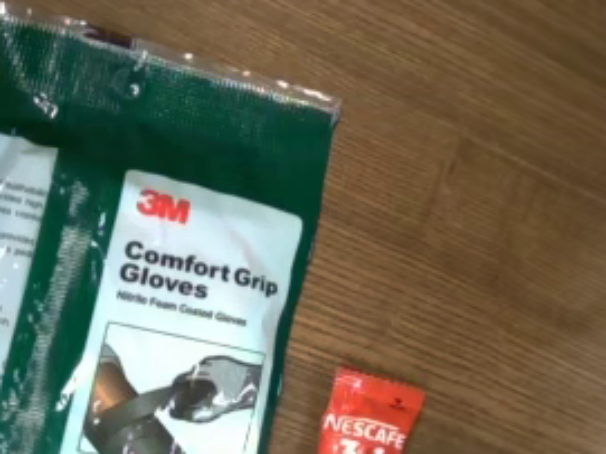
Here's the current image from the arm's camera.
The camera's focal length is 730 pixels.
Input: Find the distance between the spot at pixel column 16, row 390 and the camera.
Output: 8.3 in.
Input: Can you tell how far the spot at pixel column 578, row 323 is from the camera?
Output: 11.0 in.
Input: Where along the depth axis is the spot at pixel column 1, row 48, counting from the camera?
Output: 9.1 in.
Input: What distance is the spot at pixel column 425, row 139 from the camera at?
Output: 10.7 in.
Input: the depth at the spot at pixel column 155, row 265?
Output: 8.8 in.
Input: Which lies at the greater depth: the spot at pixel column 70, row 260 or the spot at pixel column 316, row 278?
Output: The spot at pixel column 316, row 278.
